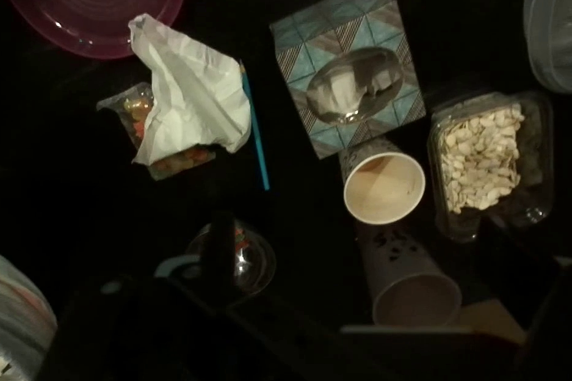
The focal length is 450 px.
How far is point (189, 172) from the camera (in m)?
0.58
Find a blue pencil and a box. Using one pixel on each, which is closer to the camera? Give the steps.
Blue pencil: at (266, 185), depth: about 59.9 cm
Box: at (350, 22), depth: about 37.6 cm
Compare the depths: 37.6 < 59.9
Closer to the camera: box
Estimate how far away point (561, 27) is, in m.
0.51
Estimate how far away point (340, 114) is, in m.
0.41
